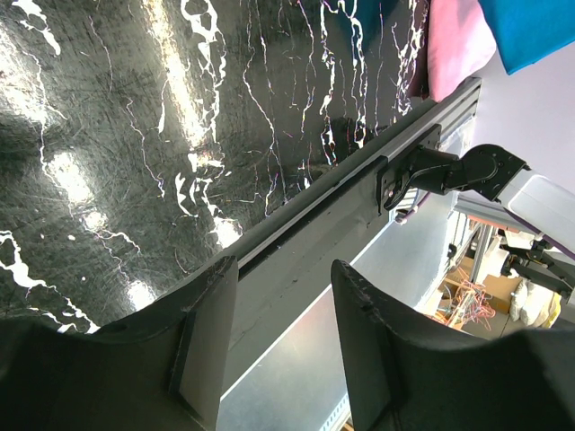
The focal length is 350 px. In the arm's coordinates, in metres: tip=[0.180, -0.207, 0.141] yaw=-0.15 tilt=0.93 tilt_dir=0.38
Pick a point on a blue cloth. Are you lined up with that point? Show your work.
Blue cloth: at (530, 29)
Where the gripper would land if lowered vertically: (132, 188)
Error right in the picture ≈ 0.421 m
Error up in the picture ≈ 0.109 m
Picture right, in the arm's axes = (cos(yaw), sin(yaw)) = (cos(-0.15), sin(-0.15)) = (0.989, -0.149)
Picture up, in the arm's axes = (-sin(yaw), cos(yaw)) = (0.149, 0.989)
Move = error right × picture right + error up × picture up = 0.421 × (0.989, -0.149) + 0.109 × (0.149, 0.989) = (0.433, 0.045) m
Goal = tip + move = (0.180, -0.207) + (0.433, 0.045) = (0.613, -0.162) m
Distance to move = √(0.433² + 0.045²) = 0.435 m
Lined up (within 0.02 m)? 0.435 ≥ 0.02, so no
